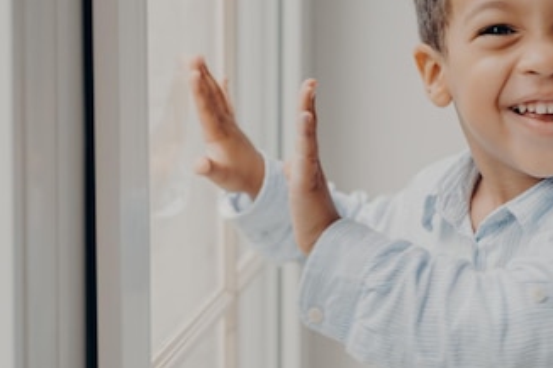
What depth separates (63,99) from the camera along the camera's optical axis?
24.4 inches

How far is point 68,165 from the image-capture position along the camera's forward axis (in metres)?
0.63

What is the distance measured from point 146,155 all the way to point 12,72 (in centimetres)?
15

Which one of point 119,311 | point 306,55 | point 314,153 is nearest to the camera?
point 119,311

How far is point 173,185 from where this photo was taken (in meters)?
1.10

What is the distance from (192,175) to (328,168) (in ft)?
1.69

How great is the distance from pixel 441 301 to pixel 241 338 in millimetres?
700

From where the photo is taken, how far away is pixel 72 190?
64 centimetres

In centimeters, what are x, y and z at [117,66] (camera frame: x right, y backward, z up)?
(-11, -64, 8)

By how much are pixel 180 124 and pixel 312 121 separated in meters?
0.37

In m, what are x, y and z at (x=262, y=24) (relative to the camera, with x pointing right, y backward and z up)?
(-0.02, -1.48, 0.25)

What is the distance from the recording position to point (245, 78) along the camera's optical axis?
4.56 ft

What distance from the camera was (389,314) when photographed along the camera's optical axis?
78cm

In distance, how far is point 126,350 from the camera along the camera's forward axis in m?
0.67

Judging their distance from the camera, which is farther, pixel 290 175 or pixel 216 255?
pixel 216 255

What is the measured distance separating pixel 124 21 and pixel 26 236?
0.16m

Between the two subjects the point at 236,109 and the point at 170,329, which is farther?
the point at 236,109

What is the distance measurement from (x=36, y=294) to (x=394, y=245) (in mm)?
315

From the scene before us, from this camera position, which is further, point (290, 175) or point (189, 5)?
point (189, 5)

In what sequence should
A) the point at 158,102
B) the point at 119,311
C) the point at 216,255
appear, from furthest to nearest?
the point at 216,255
the point at 158,102
the point at 119,311

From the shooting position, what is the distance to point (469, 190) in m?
0.96

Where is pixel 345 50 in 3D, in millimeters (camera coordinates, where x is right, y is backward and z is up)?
(114, -1594, 222)

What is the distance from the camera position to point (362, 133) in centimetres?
161
